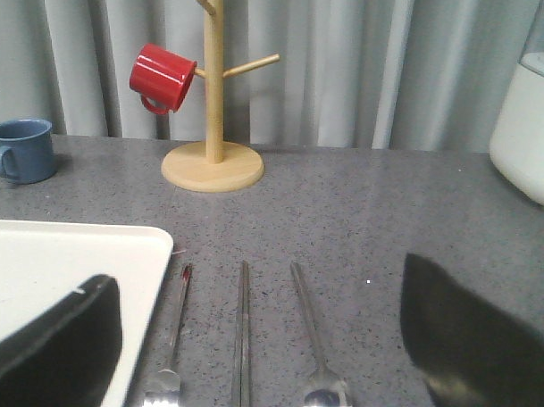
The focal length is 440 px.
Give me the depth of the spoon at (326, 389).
Roughly 333 mm.
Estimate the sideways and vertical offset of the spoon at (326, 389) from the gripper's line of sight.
Move 49 mm right and 192 mm down.
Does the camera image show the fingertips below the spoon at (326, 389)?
No.
